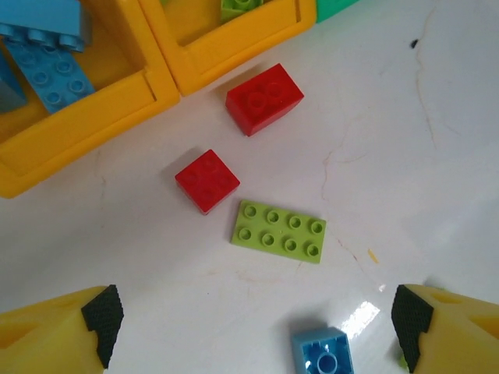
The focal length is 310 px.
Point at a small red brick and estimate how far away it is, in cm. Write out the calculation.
Location: (208, 181)
Opposite edges: (188, 196), (225, 165)
Size in the image = √((225 − 188)² + (196 − 165)²) = 48 px
Actual size ≈ 3.2 cm
Depth = focal length × actual size ÷ size in the image = 310 × 3.2 ÷ 48 = 20.7 cm
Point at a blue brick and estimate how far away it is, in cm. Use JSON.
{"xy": [321, 359], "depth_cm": 19.2}
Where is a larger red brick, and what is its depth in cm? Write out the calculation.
Location: (265, 97)
Opposite edges: (232, 117), (292, 81)
Size in the image = √((292 − 232)² + (117 − 81)²) = 70 px
Actual size ≈ 5.1 cm
Depth = focal length × actual size ÷ size in the image = 310 × 5.1 ÷ 70 = 22.6 cm
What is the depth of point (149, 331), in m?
0.20
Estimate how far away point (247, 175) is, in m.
0.23
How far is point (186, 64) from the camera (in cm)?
19.2
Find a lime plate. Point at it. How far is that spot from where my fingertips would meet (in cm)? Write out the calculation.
Where the fingertips would meet: pixel (255, 300), depth ≈ 9.4 cm
Lime plate: pixel (278, 231), depth ≈ 21.3 cm
Ahead = object depth − fingertip depth = 21.3 − 9.4 = 11.9 cm
Right of the fingertips ≈ 1.8 cm
Down from the fingertips ≈ -0.4 cm
Straight-line distance = √(ahead² + right² + down²) = √(11.9² + 1.8² + (-0.4)²) = 12.0 cm
